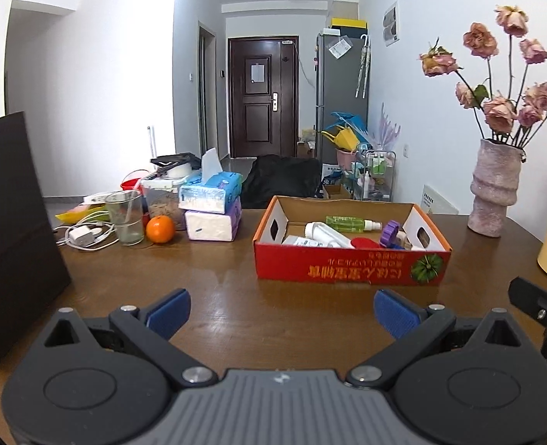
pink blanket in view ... No.
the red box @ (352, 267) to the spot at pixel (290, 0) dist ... 4653 mm.
